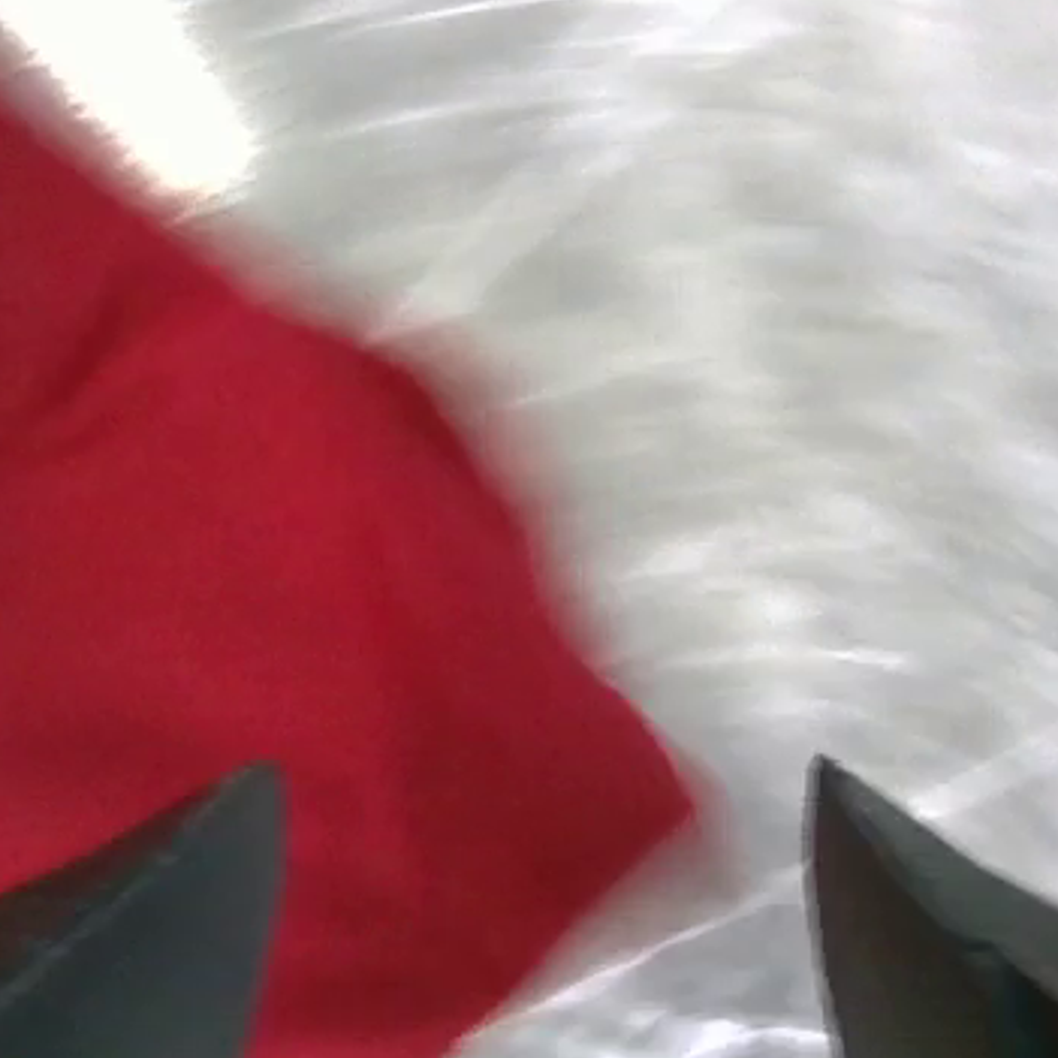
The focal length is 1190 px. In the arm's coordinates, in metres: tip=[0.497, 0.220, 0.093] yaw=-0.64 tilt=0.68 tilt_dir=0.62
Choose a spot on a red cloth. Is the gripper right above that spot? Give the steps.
Red cloth: pixel (4, 532)
Going straight down, the gripper lands at: (461, 659)
Error right in the picture ≈ -0.076 m
Error up in the picture ≈ 0.026 m
Picture right, in the arm's axes = (cos(yaw), sin(yaw)) = (cos(-0.64), sin(-0.64)) = (0.802, -0.597)
Picture up, in the arm's axes = (-sin(yaw), cos(yaw)) = (0.597, 0.802)
Move = error right × picture right + error up × picture up = -0.076 × (0.802, -0.597) + 0.026 × (0.597, 0.802) = (-0.045, 0.066) m
Goal = tip + move = (0.497, 0.220) + (-0.045, 0.066) = (0.452, 0.286) m
Distance to move = √((-0.045)² + 0.066²) = 0.080 m
Lined up (within 0.02 m)? 0.080 ≥ 0.02, so no
